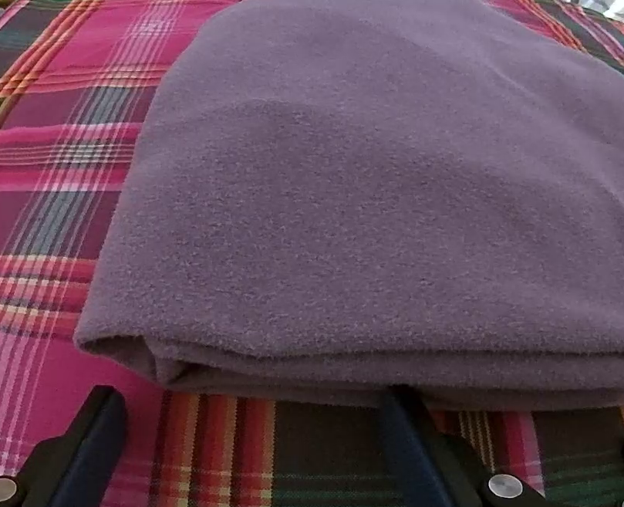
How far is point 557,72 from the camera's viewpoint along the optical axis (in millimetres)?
179

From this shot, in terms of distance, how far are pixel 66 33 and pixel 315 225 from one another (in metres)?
0.279

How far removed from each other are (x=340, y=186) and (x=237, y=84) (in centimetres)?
5.0

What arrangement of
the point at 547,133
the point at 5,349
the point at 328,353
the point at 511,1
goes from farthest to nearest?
the point at 511,1 > the point at 547,133 > the point at 5,349 > the point at 328,353

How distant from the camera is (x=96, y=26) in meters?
0.281

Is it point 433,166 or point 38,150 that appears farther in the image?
point 38,150

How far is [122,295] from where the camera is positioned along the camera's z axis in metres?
0.099

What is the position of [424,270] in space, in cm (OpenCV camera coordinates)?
(2.5, 0.4, 10.6)

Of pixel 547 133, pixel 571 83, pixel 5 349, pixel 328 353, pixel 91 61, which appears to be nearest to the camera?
pixel 328 353

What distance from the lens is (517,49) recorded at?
0.191 m

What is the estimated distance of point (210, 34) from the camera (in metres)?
0.167

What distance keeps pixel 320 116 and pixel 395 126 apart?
2.2cm

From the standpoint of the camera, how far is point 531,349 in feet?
0.335

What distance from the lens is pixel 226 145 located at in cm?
12.1

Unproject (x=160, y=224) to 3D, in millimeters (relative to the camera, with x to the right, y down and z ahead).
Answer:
(-36, -7, 108)

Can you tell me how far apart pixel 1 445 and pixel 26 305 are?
0.161 feet

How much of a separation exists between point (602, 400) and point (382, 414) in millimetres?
74

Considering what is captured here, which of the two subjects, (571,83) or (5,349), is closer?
(5,349)

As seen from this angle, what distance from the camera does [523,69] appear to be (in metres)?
0.177

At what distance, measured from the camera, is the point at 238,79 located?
13.9 cm

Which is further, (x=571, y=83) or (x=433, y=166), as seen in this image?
(x=571, y=83)

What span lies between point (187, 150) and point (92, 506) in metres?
0.090

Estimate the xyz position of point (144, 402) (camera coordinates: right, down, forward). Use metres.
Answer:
(-0.045, 0.041, 0.120)
